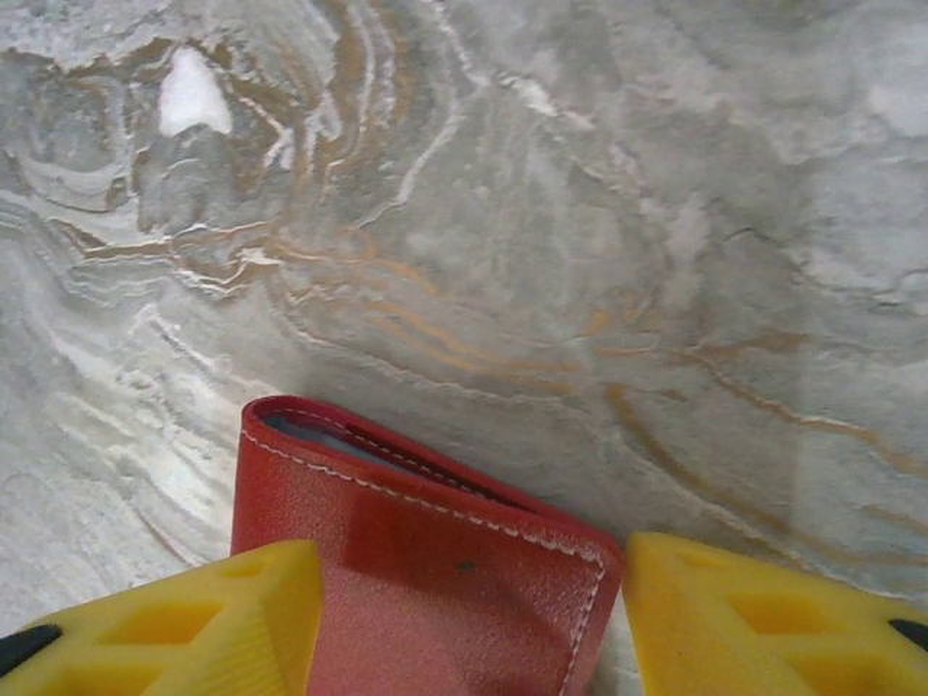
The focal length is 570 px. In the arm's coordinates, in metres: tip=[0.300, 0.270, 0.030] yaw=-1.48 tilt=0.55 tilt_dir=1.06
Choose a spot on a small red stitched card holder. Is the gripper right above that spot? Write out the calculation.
Small red stitched card holder: pixel (469, 587)
Going straight down, the gripper lands at: (472, 563)
Error right in the picture ≈ 0.000 m
Error up in the picture ≈ -0.003 m
Picture right, in the arm's axes = (cos(yaw), sin(yaw)) = (cos(-1.48), sin(-1.48)) = (0.091, -0.996)
Picture up, in the arm's axes = (-sin(yaw), cos(yaw)) = (0.996, 0.091)
Move = error right · picture right + error up · picture up = 0.000 · (0.091, -0.996) + (-0.003) · (0.996, 0.091) = (-0.003, 0.000) m
Target = tip + move = (0.300, 0.270) + (-0.003, 0.000) = (0.297, 0.270) m
Length of the move = √((-0.003)² + 0.000²) = 0.003 m
Lined up (within 0.02 m)? 0.003 < 0.02, so yes
